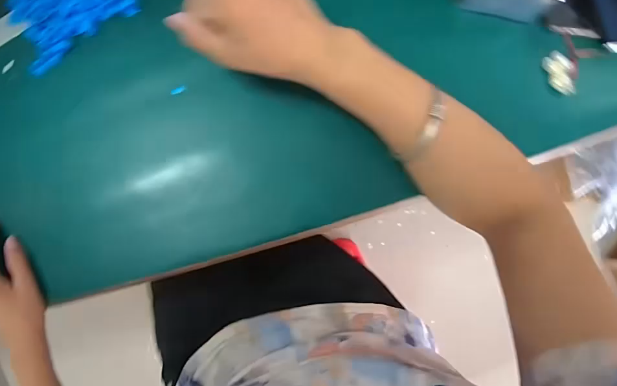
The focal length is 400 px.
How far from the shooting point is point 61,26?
31.3 centimetres

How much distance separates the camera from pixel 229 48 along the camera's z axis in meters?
0.26

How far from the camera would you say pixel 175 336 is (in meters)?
0.44

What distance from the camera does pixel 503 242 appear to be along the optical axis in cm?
29.3

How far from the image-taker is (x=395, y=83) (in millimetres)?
261

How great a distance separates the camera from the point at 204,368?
0.40m

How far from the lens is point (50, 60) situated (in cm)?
32.2
